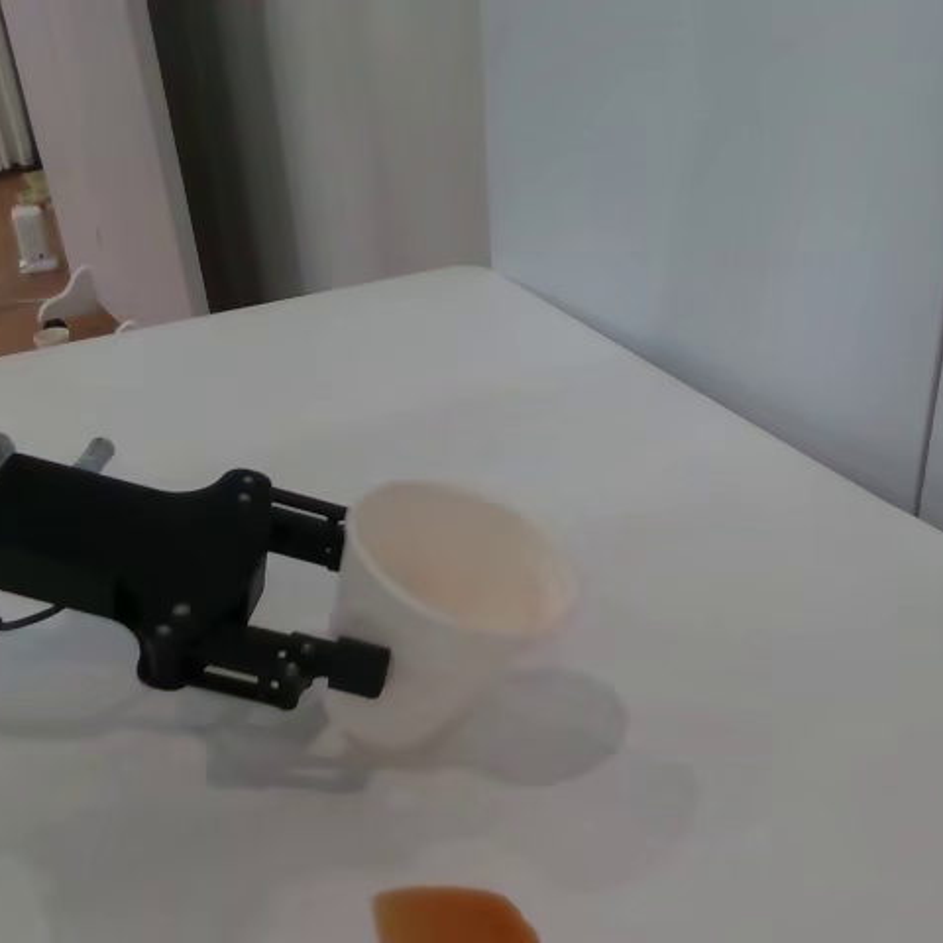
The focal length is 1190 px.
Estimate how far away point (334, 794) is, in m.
0.422
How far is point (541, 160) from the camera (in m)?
0.809
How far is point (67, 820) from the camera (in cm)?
41.2
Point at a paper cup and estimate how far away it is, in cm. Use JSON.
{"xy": [452, 584], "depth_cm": 44.2}
